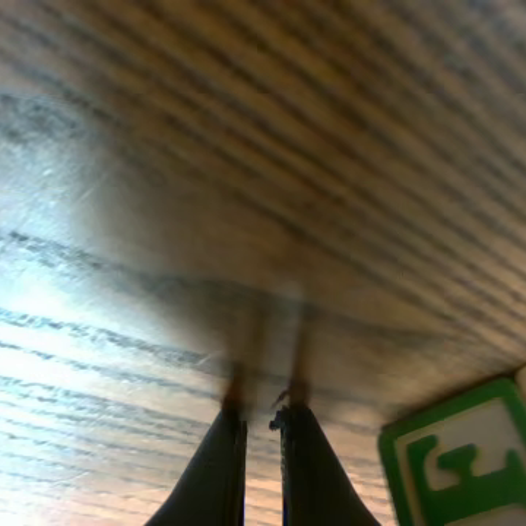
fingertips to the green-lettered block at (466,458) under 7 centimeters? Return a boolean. True
